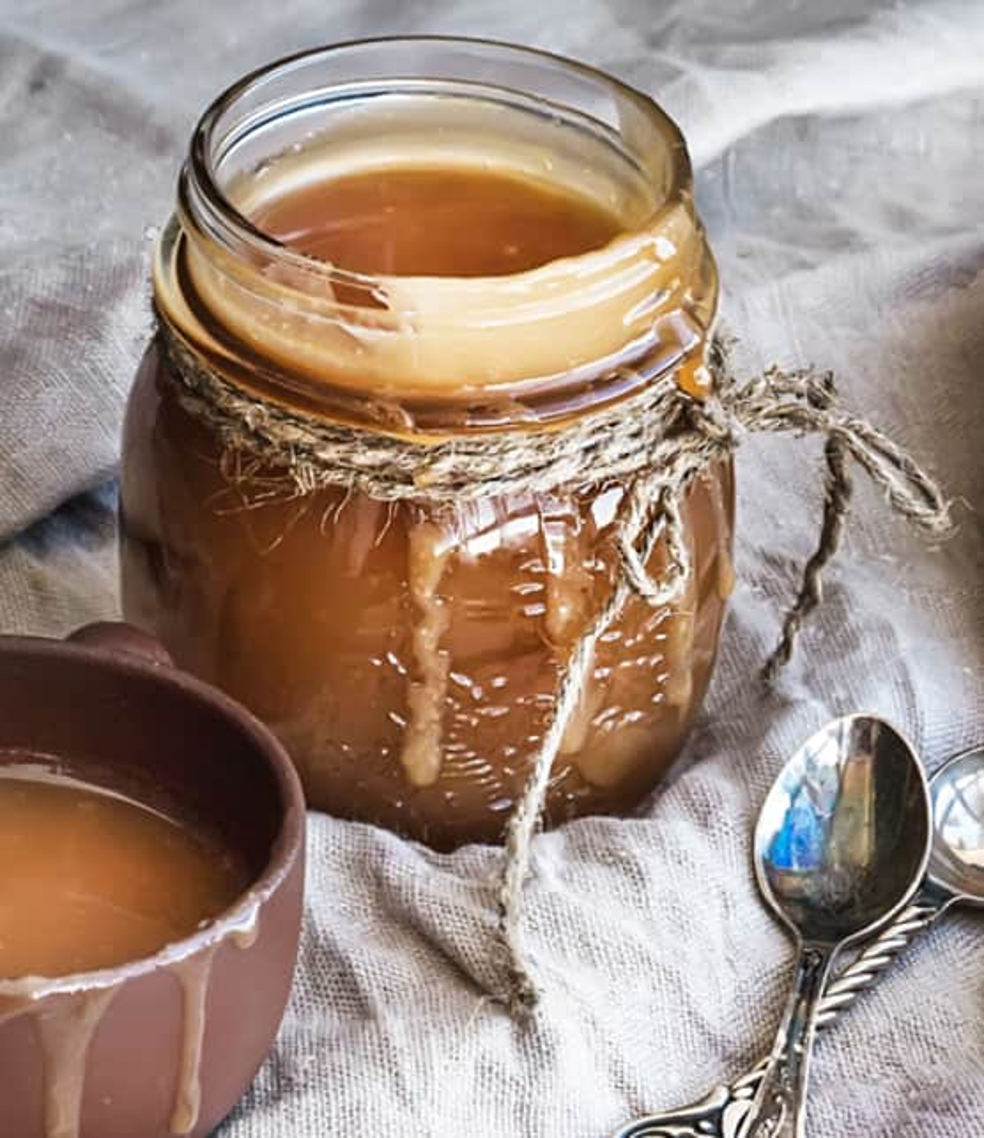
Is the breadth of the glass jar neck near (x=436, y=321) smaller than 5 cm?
No
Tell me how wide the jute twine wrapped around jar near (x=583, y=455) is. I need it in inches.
4 in wide.
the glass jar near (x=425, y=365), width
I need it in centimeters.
Probably around 9 cm.
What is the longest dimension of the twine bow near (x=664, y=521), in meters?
About 0.11 m, I think.
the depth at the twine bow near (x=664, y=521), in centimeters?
Maybe 47 cm.
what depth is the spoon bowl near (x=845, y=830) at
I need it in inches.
About 20 in from the camera.
